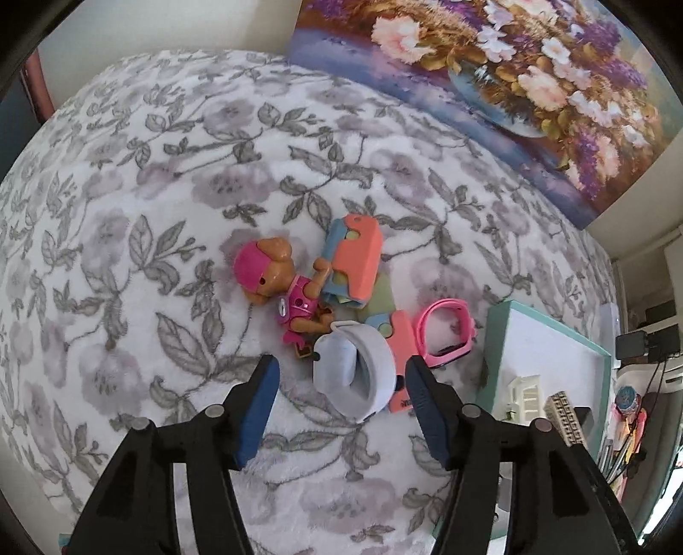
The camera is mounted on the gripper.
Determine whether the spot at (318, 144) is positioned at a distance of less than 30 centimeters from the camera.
yes

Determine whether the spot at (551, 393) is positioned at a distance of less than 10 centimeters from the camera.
no

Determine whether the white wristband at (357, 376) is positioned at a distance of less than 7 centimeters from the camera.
no

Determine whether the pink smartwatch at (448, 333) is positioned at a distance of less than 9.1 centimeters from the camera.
no

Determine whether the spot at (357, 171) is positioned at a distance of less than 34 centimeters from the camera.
yes

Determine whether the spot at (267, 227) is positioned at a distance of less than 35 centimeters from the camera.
yes

